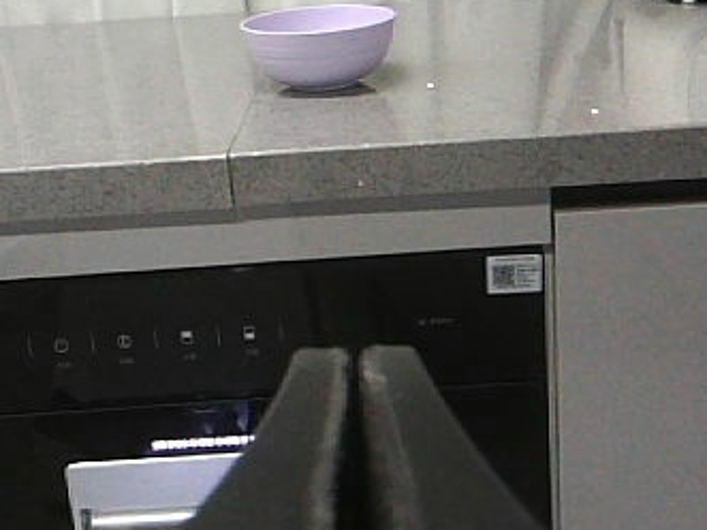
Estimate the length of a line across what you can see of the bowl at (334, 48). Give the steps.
True size ≈ 11.5 cm
Edges: (248, 48), (387, 48)
Size in pixels = 387 - 248 = 139 px
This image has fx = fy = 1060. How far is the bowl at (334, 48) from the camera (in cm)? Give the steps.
Distance from the camera = focal length * true size / size in pixels = 1060 * 11.5 / 139 = 87.7 cm
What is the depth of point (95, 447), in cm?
83.3
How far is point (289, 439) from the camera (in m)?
0.094
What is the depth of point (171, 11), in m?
1.370
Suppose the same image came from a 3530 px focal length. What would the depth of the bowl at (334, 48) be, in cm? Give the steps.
Distance from the camera = focal length * true size / size in pixels = 3530 * 11.5 / 139 = 292.1 cm
